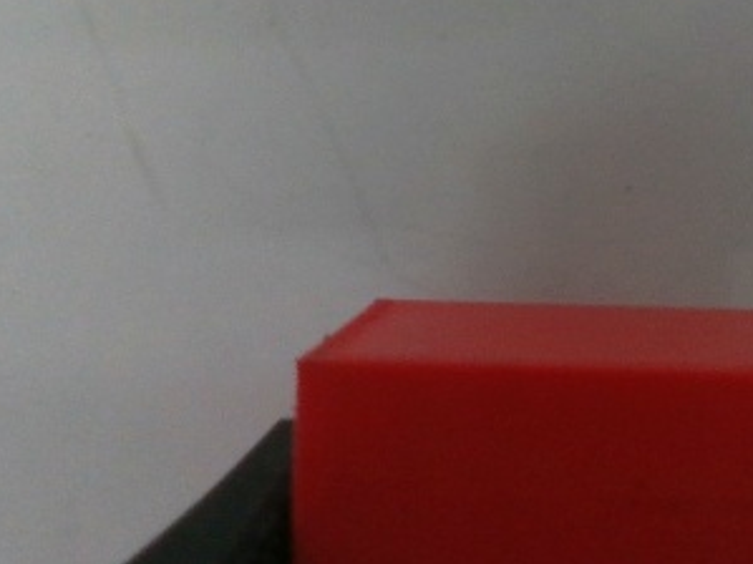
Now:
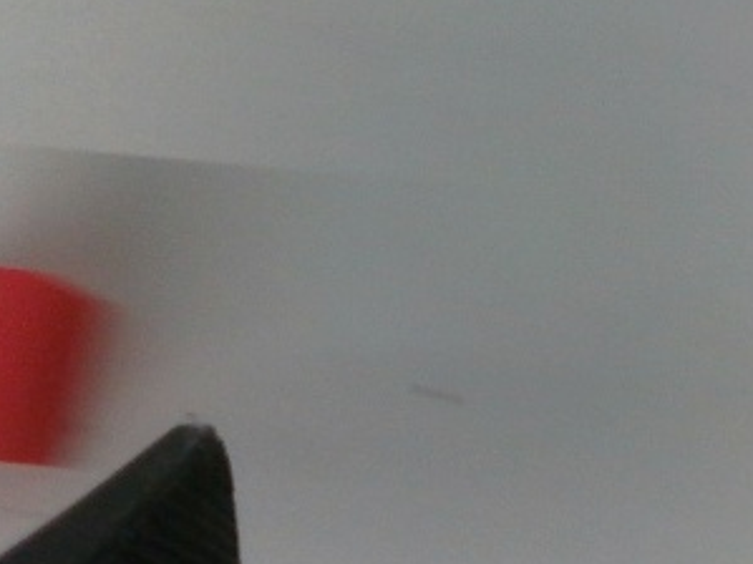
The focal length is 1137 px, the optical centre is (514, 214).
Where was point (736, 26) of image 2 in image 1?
out of view
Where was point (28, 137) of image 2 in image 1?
[443, 13]
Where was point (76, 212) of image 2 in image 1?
[580, 168]
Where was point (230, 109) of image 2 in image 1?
out of view
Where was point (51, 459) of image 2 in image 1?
out of view
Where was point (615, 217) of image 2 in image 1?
out of view
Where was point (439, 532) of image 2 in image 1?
out of view
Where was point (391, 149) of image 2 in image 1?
out of view
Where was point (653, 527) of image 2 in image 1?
out of view
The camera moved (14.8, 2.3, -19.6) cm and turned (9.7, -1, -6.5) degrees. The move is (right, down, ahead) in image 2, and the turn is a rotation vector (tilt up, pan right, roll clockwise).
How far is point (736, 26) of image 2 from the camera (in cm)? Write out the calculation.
Match in image 1: out of view, so can't triangulate
Estimated depth ≈ 37.6 cm
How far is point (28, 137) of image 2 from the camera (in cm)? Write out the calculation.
Match in image 1: (443, 13)
Lens distortion: small
Corrected for the turn = (443, 13) rotated by (-9.7, 1, 6.5) degrees = (476, 202)
Disparity in x = 476 - 28 = 448 px
Pixels from centre = 476 - 514 = -38 px
Depth = (focal length * move right - pixels from centre * move ahead) / disparity = (1137 * 14.8 - (-38) * (-19.6)) / 448 = (16827.6 - 744.8) / 448 = 16082.8 / 448 = 35.9 cm
